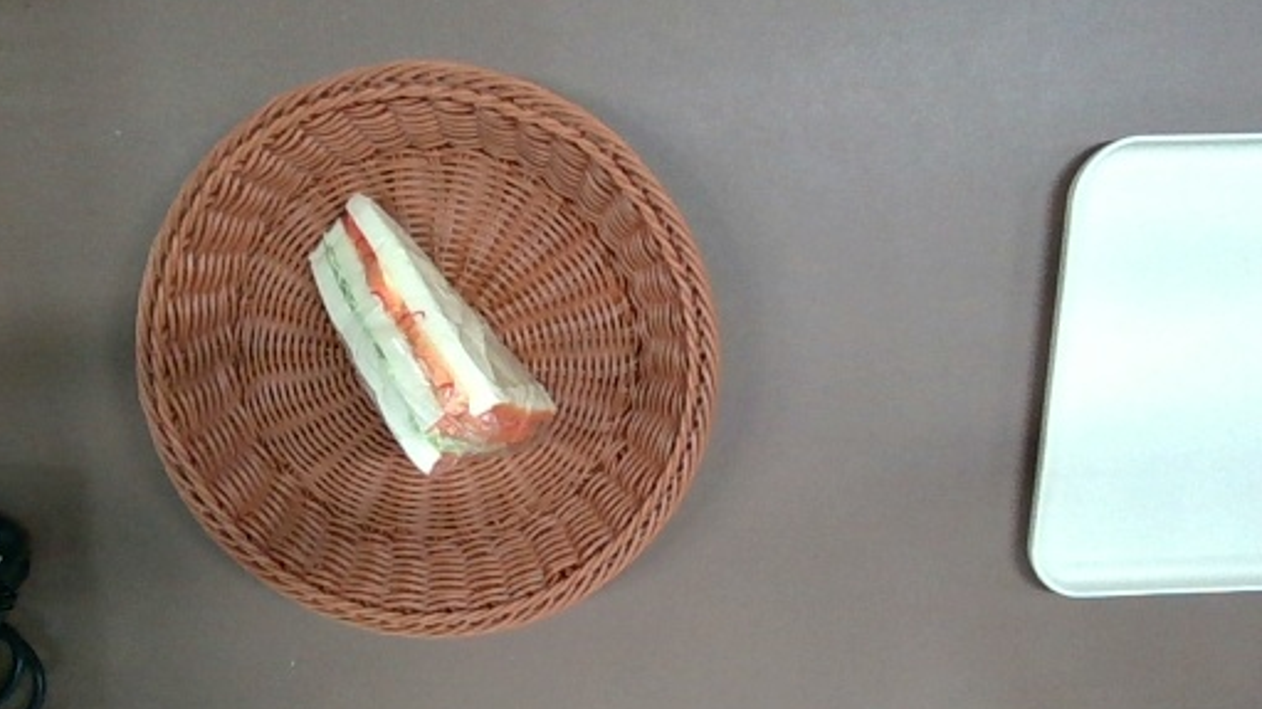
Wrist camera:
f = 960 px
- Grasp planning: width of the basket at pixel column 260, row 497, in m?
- Roughly 0.290 meters.
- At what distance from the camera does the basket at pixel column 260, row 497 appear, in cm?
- Roughly 52.2 centimeters.
